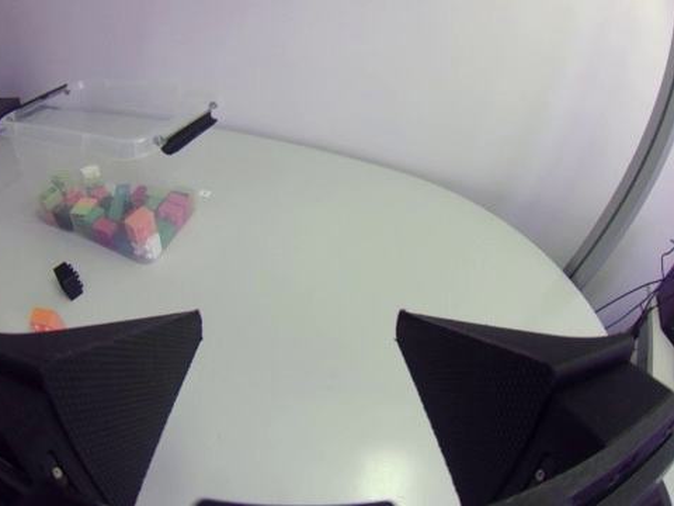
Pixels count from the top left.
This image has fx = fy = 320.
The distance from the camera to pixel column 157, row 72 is 588 mm.
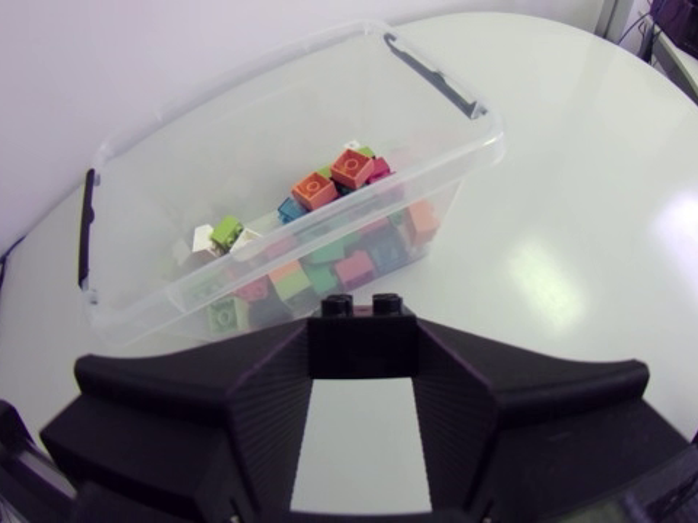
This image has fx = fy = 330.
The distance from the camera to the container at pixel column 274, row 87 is 258 mm.
